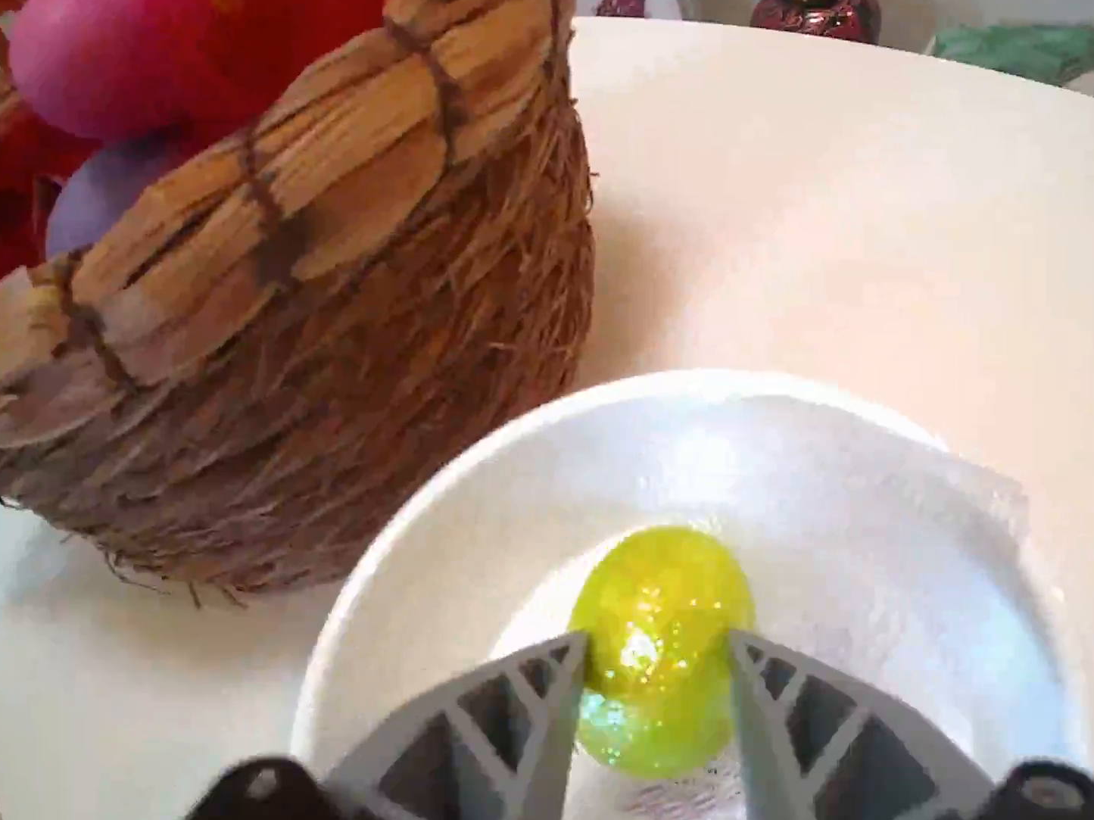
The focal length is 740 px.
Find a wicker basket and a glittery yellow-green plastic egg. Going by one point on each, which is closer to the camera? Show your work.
Wicker basket: at (214, 391), depth ≈ 14.3 cm
Glittery yellow-green plastic egg: at (658, 606), depth ≈ 12.3 cm
Depths: 12.3 < 14.3
Answer: glittery yellow-green plastic egg
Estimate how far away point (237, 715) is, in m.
0.198
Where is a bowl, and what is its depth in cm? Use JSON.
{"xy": [893, 564], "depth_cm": 15.4}
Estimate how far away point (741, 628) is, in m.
0.128
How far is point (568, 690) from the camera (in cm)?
10.6
